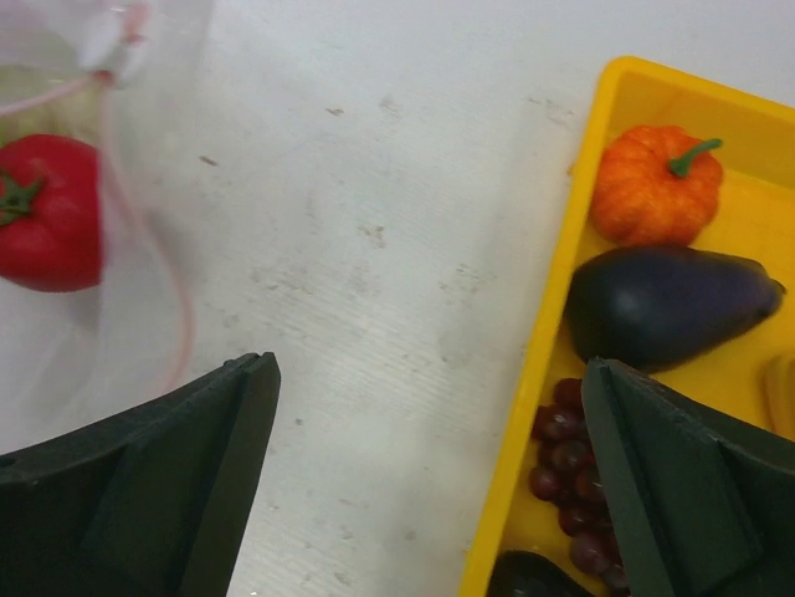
> Consider two statements: the red toy tomato at (31, 210) is to the right of the purple eggplant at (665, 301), and the red toy tomato at (31, 210) is to the left of the purple eggplant. Which statement holds, the second claim or the first claim?
the second claim
> If the purple eggplant were pushed straight away from the red toy tomato at (31, 210), which way would it move from the camera's view, left or right?
right
> If you crop this photo from the top edge downward, is the purple eggplant the last of the two to be cut away, compared with the red toy tomato at (31, 210)?
yes
